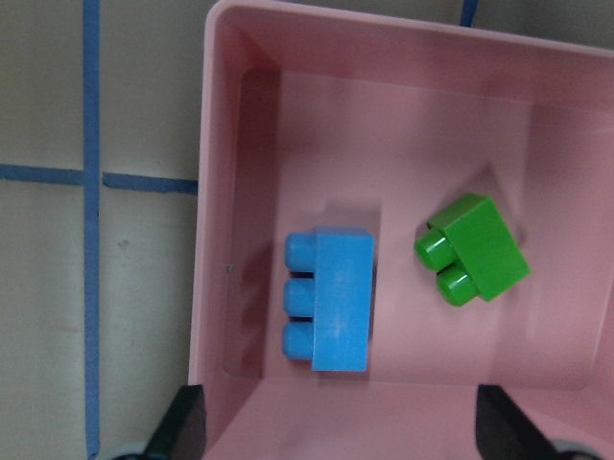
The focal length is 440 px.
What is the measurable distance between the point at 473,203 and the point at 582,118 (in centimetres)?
11.3

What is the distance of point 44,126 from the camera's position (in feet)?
0.96

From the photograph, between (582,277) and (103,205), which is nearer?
(103,205)

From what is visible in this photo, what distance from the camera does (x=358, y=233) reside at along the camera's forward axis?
0.994ft

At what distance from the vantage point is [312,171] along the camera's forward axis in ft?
1.03

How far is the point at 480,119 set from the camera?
318mm

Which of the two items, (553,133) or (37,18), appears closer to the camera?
(37,18)

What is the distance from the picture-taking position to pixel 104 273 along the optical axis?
1.030 ft

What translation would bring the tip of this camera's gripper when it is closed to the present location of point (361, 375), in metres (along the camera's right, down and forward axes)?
(0.028, 0.054, 0.184)

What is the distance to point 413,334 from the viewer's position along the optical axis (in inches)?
13.56

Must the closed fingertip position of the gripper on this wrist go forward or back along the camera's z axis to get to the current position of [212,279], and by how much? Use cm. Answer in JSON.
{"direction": "forward", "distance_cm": 8.3}

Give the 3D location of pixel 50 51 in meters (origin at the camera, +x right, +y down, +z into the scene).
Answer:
(-0.166, -0.116, 0.285)

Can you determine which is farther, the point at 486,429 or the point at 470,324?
the point at 470,324

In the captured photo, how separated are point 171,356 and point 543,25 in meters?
0.36

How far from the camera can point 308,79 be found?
301 millimetres

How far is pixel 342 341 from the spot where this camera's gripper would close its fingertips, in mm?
145

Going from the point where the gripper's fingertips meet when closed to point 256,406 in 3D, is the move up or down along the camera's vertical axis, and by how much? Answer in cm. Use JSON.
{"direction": "down", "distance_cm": 6.1}

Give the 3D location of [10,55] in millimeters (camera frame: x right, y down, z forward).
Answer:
(-192, -113, 283)

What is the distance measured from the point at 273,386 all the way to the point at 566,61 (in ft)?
0.90

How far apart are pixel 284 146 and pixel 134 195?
0.356 ft

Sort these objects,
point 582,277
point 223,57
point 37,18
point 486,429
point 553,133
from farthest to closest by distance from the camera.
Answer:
point 582,277 > point 553,133 > point 37,18 > point 223,57 > point 486,429

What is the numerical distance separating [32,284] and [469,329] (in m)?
0.32

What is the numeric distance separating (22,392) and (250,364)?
0.17 m

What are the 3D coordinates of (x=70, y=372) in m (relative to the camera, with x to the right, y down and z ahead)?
(-0.175, 0.103, 0.325)

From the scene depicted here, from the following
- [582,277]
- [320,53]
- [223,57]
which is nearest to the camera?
[223,57]

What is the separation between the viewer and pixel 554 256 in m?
0.34

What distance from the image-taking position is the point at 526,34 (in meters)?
0.31
